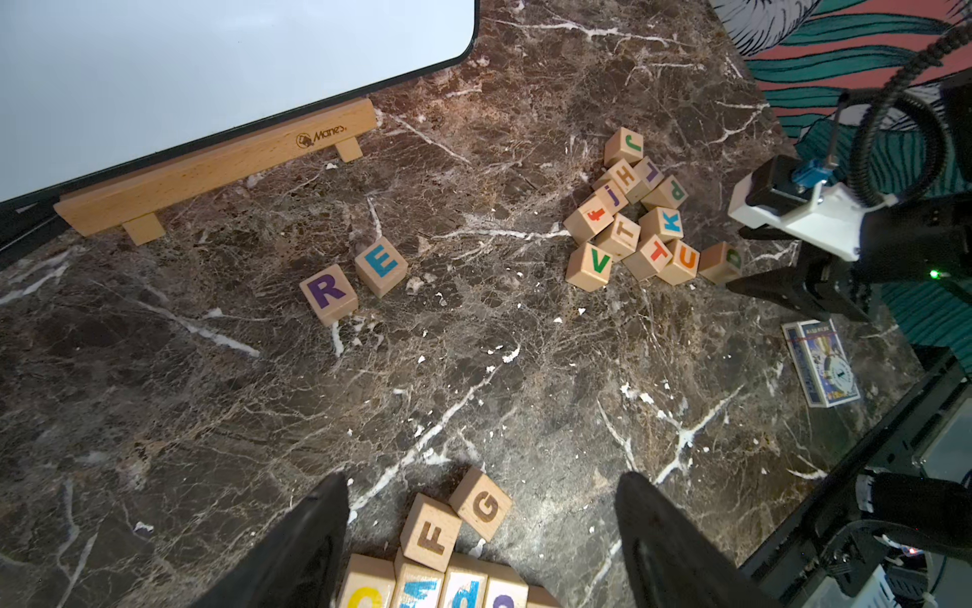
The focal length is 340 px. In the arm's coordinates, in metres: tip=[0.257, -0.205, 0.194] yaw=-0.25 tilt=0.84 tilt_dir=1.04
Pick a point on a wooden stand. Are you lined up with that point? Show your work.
Wooden stand: pixel (211, 163)
Going straight down, the gripper lands at: (408, 444)
Error right in the picture: about -0.139 m
Error up in the picture: about 0.160 m
Picture right, in the arm's axes = (cos(yaw), sin(yaw)) = (cos(-0.25), sin(-0.25)) = (0.969, -0.247)
Picture up, in the arm's axes = (-sin(yaw), cos(yaw)) = (0.247, 0.969)
Move = error right * picture right + error up * picture up = -0.139 * (0.969, -0.247) + 0.160 * (0.247, 0.969) = (-0.095, 0.189) m
Target = tip + move = (0.257, -0.205) + (-0.095, 0.189) = (0.162, -0.016) m
Length of the move = sqrt((-0.095)^2 + 0.189^2) = 0.212 m
Lined up (within 0.02 m)? 0.212 >= 0.02, so no
